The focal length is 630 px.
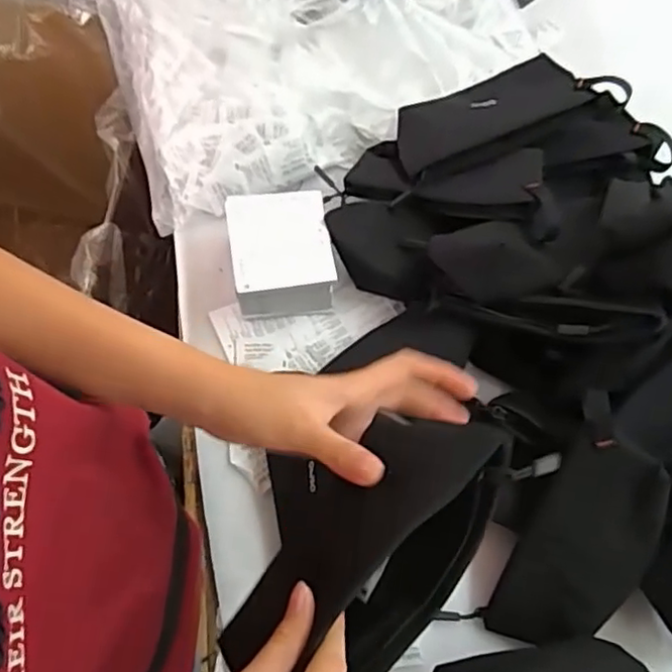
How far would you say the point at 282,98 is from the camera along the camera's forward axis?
26.96 inches

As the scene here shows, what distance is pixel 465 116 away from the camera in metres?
0.689

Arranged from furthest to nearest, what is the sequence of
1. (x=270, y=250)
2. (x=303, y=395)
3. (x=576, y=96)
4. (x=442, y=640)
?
(x=576, y=96) > (x=270, y=250) > (x=442, y=640) > (x=303, y=395)

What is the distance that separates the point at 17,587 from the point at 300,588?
0.126m

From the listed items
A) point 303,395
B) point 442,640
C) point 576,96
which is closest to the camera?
point 303,395

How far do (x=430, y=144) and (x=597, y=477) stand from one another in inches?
14.01

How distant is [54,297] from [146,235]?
57.6 centimetres

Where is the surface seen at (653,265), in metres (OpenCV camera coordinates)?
(0.252, -0.048, 0.537)

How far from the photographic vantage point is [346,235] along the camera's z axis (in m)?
0.614

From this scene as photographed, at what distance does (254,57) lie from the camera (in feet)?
2.273

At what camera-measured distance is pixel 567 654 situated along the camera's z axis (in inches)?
16.69

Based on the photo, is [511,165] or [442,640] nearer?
[442,640]

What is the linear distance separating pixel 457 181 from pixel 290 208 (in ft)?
0.525

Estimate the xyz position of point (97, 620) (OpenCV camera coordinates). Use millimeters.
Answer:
(-124, 148, 302)

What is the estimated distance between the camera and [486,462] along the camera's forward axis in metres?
0.301

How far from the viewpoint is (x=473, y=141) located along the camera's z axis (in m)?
0.670

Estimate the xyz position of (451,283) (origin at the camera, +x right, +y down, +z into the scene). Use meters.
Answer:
(0.106, -0.041, 0.615)

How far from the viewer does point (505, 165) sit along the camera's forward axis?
2.129 ft

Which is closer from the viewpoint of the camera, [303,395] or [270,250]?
[303,395]

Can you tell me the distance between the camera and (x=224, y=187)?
0.679 m

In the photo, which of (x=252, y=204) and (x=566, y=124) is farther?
(x=566, y=124)

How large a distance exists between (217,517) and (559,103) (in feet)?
1.682

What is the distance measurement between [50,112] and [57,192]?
149 millimetres
